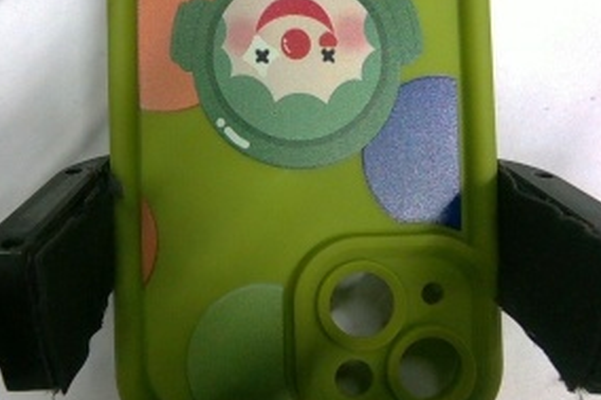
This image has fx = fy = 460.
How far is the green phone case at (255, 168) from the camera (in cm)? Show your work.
True span: about 6.8 cm
Edge pixels: (118, 171), (496, 164)
Apparent span = sqrt((496 - 118)^2 + (171 - 164)^2) = 378 px
Depth = focal length * true span / apparent span = 460 * 6.8 / 378 = 8.3 cm
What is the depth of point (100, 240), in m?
0.08
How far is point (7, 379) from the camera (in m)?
0.07
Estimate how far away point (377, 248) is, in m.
0.08
